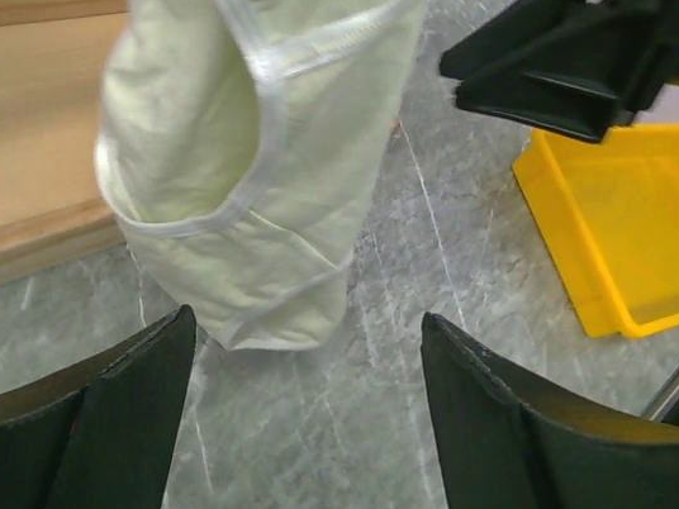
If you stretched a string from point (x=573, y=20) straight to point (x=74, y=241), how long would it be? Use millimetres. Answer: around 334 millimetres
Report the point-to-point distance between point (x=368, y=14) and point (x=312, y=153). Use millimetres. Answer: around 56 millimetres
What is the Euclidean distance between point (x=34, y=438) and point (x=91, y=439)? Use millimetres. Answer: around 18 millimetres
